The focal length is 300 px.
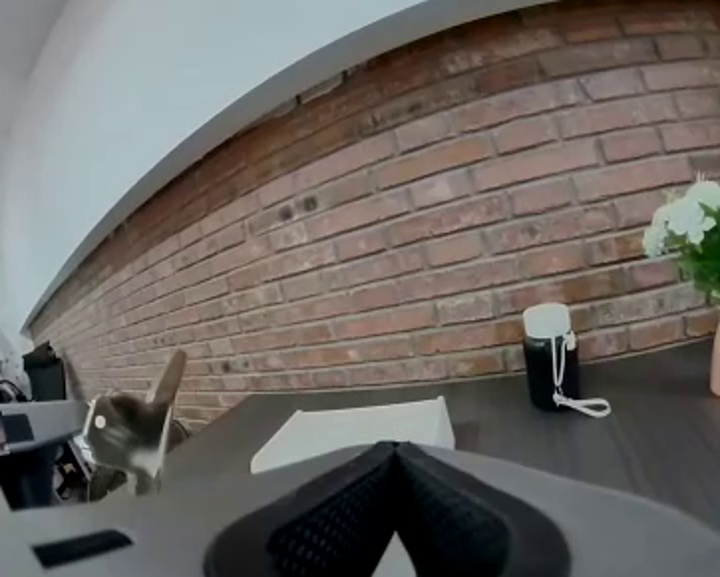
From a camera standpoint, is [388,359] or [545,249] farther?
[388,359]

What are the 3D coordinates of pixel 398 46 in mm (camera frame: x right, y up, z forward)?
(60, 445, 464)

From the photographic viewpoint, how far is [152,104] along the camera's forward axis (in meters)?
0.649

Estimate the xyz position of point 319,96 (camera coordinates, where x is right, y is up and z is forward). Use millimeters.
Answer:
(-96, 417, 596)

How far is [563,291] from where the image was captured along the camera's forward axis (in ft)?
1.534

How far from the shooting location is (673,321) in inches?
14.91

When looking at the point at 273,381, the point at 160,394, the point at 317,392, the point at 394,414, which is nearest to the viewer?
the point at 160,394

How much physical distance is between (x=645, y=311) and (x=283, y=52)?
81.1cm

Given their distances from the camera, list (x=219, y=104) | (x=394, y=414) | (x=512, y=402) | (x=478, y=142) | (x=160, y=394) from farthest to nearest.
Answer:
(x=219, y=104) → (x=478, y=142) → (x=512, y=402) → (x=394, y=414) → (x=160, y=394)

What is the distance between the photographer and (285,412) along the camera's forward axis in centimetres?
67.1

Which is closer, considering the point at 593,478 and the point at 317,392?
the point at 593,478

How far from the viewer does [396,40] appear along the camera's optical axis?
0.444 meters

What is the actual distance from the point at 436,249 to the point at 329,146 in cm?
31.7

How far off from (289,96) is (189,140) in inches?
10.12

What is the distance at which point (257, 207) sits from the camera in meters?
0.720

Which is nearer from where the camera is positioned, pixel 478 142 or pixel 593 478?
pixel 593 478

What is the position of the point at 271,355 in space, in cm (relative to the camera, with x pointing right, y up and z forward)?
(-24.0, -17.8, 79.2)

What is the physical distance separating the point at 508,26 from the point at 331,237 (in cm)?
55.2

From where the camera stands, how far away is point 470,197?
51.3 cm

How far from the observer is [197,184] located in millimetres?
799

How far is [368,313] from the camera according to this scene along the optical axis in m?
0.644

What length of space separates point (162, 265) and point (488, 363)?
103.2 cm

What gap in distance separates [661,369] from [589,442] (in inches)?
8.80
